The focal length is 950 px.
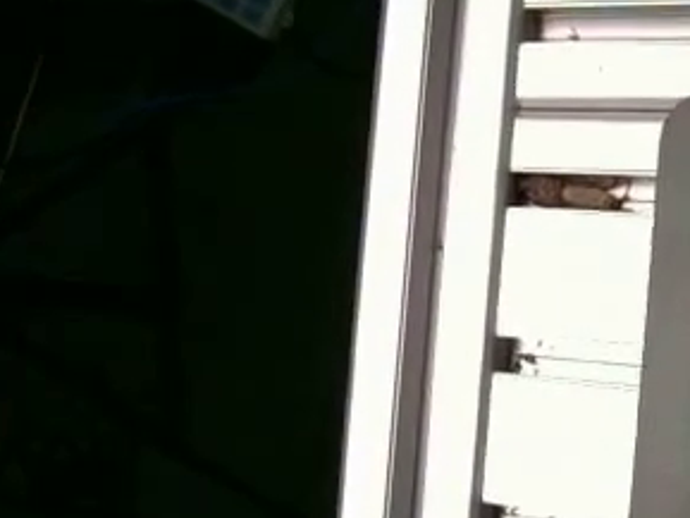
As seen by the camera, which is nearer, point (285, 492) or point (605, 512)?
point (605, 512)

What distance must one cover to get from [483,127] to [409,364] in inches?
2.12

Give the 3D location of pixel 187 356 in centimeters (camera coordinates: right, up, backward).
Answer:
(-18.6, -11.9, -117.5)

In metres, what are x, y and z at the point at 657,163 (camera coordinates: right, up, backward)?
(0.064, 0.020, -0.189)

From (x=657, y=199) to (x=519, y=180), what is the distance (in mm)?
32

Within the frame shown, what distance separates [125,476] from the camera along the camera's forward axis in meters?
1.199

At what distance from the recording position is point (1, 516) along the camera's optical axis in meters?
1.275

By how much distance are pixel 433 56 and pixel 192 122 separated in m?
1.014

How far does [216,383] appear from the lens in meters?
1.156

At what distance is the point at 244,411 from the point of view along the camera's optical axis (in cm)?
113.7

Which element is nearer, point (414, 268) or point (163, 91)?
point (414, 268)

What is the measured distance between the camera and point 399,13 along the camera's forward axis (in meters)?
0.215

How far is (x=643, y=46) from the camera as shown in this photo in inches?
7.61

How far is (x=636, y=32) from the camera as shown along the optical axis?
19.5 cm

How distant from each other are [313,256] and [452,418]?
919 mm

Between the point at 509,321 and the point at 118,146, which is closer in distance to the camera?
the point at 509,321

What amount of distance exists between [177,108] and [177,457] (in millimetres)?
425

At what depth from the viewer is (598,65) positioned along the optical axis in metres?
0.197

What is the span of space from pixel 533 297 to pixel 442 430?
0.114ft

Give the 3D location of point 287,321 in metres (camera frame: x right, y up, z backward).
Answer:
(-0.064, -0.073, -1.124)

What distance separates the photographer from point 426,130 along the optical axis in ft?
0.689
